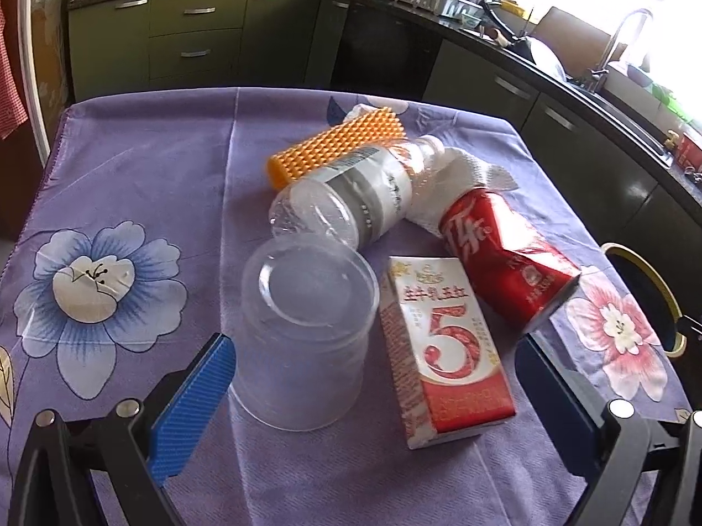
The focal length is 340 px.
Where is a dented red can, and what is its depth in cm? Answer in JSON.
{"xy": [522, 276], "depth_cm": 21.9}
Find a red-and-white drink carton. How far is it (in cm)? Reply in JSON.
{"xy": [452, 388], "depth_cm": 16.1}
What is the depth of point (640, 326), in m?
0.29
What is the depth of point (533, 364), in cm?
9.3
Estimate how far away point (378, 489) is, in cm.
14.6
